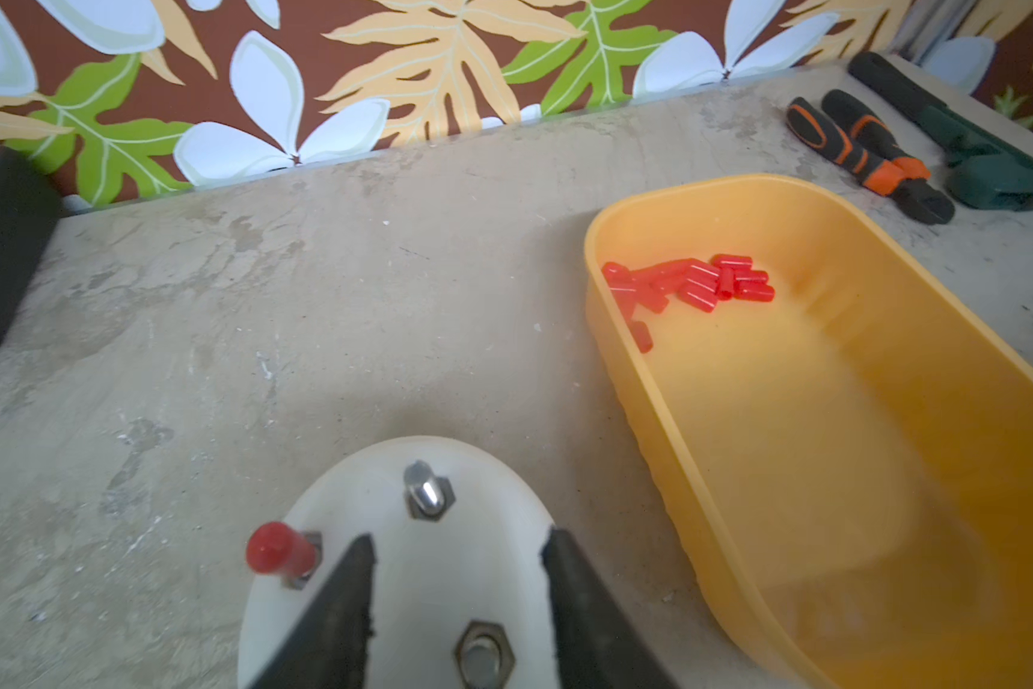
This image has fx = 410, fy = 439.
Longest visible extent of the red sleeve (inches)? around 0.8 inches
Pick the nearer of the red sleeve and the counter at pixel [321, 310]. the red sleeve
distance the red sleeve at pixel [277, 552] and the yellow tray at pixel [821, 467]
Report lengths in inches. around 10.7 inches
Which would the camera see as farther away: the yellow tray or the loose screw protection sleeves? the loose screw protection sleeves
